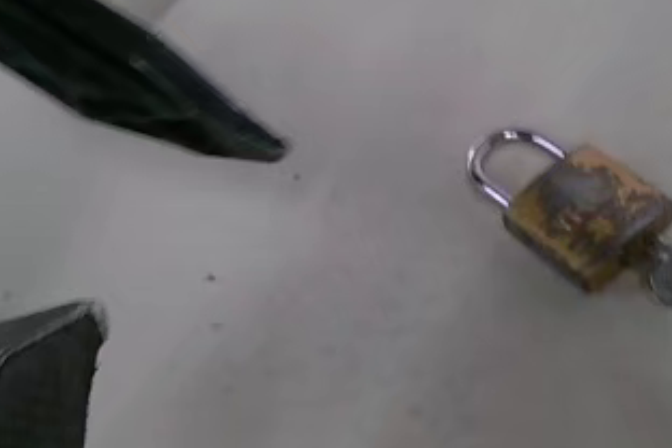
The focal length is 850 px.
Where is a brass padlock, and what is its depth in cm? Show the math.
Location: (591, 218)
Edge pixels: (558, 267), (632, 172)
Apparent span = sqrt((632 - 558)^2 + (267 - 172)^2) = 120 px
True span: about 2.1 cm
Distance = focal length * true span / apparent span = 850 * 2.1 / 120 = 14.9 cm
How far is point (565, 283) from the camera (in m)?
0.15
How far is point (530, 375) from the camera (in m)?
0.14
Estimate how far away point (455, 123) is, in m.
0.17
